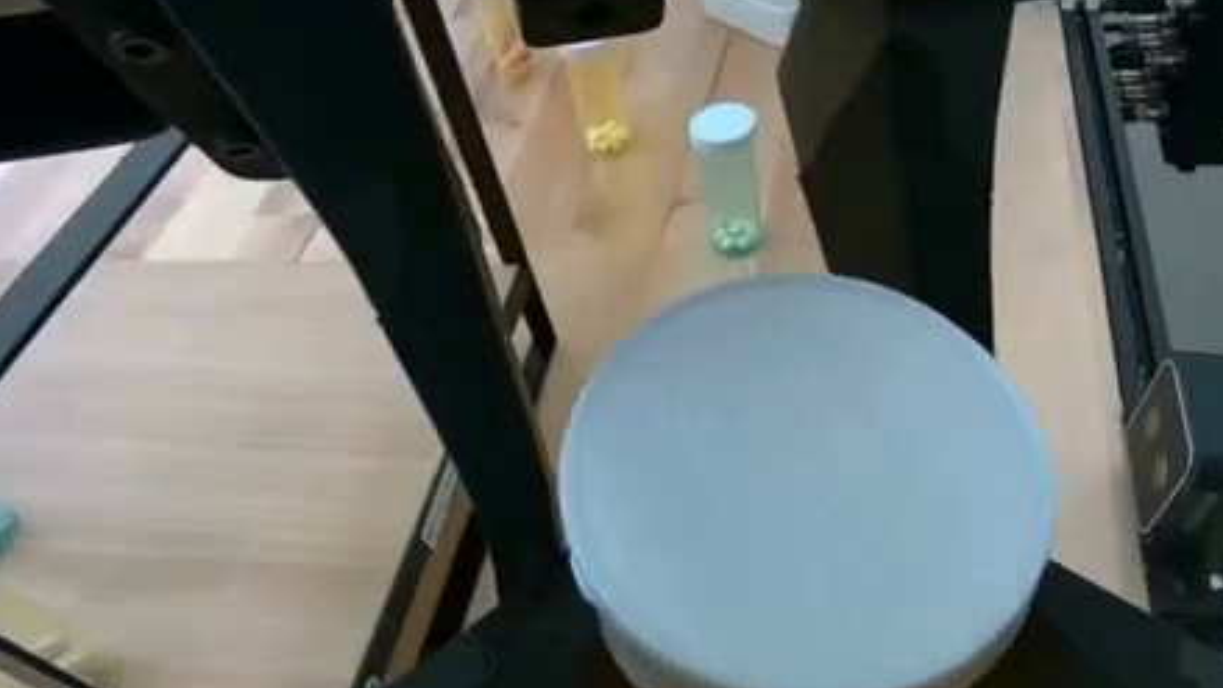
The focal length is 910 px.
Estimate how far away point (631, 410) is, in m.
0.086
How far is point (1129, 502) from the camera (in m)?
0.299
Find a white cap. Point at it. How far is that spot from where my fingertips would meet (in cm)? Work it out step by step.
Where the fingertips would meet: at (796, 561), depth ≈ 11.0 cm
White cap: at (806, 455), depth ≈ 8.4 cm
Ahead = object depth − fingertip depth = 8.4 − 11.0 = -2.6 cm
Right of the fingertips ≈ -0.1 cm
Down from the fingertips ≈ -1.4 cm
Total distance = √(ahead² + right² + down²) = √((-2.6)² + (-0.1)² + (-1.4)²) = 3.0 cm
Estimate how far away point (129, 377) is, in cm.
32.6
